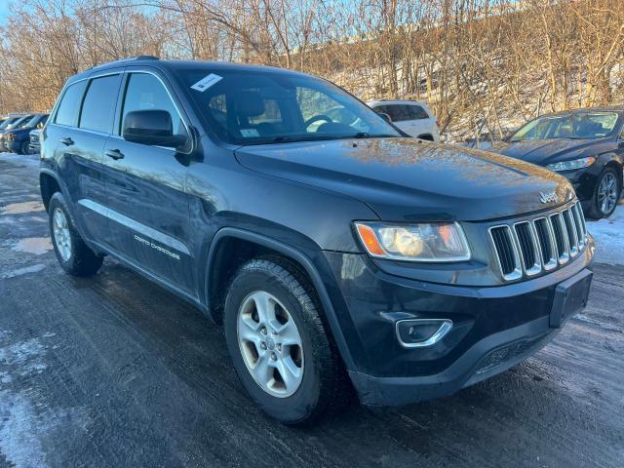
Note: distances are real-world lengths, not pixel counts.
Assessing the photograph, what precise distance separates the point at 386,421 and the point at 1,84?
132 ft

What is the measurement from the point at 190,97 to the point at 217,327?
1.67m

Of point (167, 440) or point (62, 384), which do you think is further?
point (62, 384)

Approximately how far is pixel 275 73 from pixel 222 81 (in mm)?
580

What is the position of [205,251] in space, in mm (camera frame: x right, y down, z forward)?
(-592, 95, 2834)

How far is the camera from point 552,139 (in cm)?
773

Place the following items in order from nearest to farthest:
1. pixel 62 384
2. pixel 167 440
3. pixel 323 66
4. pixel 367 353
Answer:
pixel 367 353, pixel 167 440, pixel 62 384, pixel 323 66

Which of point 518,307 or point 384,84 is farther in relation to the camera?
point 384,84

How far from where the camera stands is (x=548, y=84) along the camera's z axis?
12.8 meters

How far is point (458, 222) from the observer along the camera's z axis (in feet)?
6.91

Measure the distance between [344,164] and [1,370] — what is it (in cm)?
255

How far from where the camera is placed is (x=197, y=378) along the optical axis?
3.08m

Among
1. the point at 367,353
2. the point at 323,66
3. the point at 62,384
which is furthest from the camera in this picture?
the point at 323,66

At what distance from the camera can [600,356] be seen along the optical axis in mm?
3250

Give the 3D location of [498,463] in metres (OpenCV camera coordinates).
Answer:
(0.84, 1.04, 2.31)

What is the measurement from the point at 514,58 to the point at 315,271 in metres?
12.9

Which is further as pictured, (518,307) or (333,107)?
(333,107)

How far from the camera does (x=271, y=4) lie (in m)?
15.2

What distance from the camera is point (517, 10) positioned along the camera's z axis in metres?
12.9

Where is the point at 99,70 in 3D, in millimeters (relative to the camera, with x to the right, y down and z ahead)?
(-1784, -1374, 4297)

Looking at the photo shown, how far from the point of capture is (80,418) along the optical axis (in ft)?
8.86

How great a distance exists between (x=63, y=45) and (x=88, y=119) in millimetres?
24655

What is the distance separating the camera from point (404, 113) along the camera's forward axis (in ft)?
41.0
